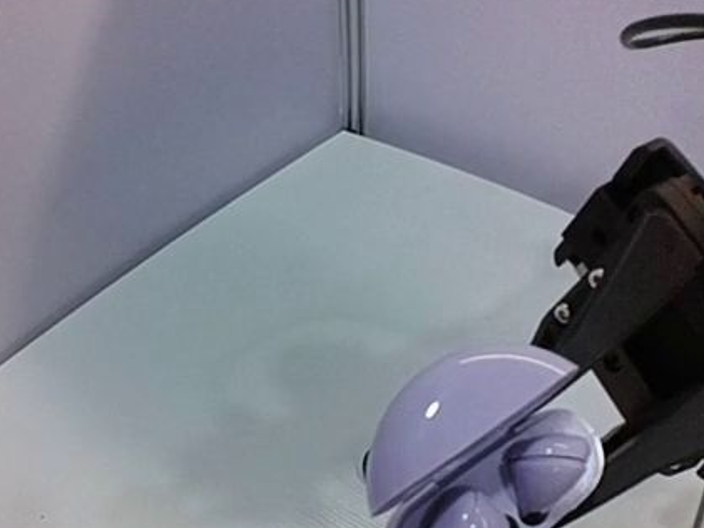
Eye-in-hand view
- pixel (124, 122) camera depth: 0.612 m
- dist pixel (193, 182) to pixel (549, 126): 0.528 m
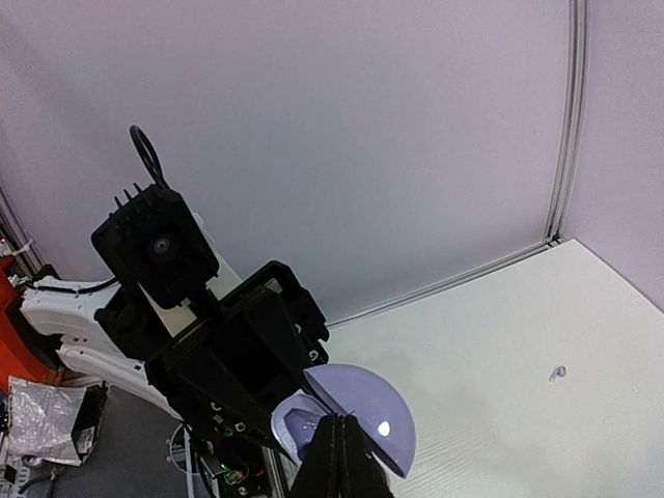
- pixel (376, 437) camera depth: 0.078 m
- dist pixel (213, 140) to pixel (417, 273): 0.454 m
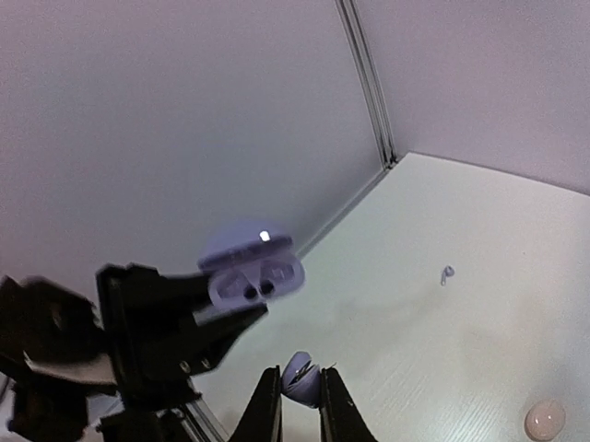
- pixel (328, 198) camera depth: 0.698 m
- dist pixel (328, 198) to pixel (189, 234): 0.325 m
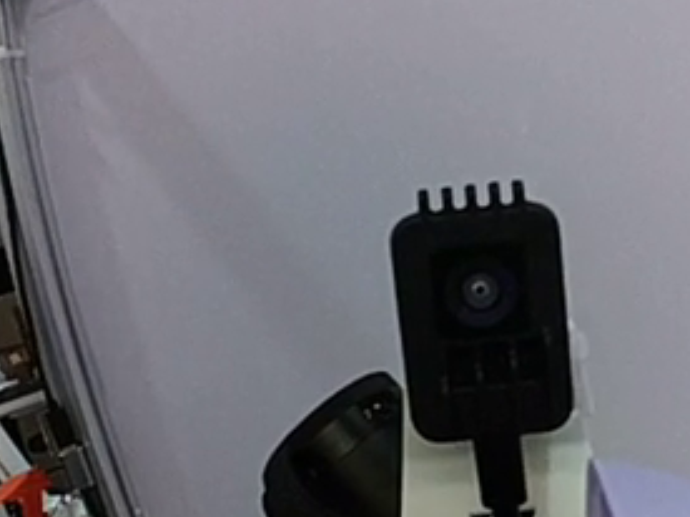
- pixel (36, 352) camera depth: 0.591 m
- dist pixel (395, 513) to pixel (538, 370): 0.096 m
